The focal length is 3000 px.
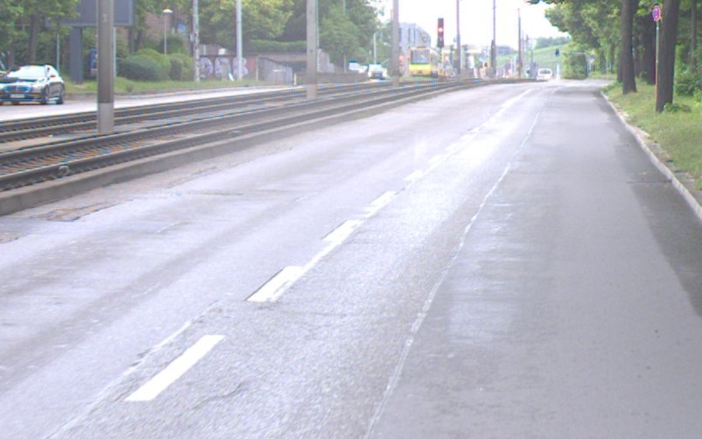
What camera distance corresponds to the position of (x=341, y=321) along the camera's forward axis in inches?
685

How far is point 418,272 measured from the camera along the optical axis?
2113 centimetres

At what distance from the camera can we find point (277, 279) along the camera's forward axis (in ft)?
65.8

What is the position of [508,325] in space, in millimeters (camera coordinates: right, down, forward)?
(908, 609, 17363)

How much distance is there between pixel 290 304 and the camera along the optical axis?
60.7 ft

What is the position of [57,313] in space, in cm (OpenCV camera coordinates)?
(-169, 53, 1741)

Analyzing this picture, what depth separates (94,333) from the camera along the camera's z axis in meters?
16.6

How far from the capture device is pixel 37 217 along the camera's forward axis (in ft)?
88.8

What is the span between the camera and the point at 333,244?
2416 centimetres

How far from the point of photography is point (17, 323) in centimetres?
1691

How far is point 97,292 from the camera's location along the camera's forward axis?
1888cm
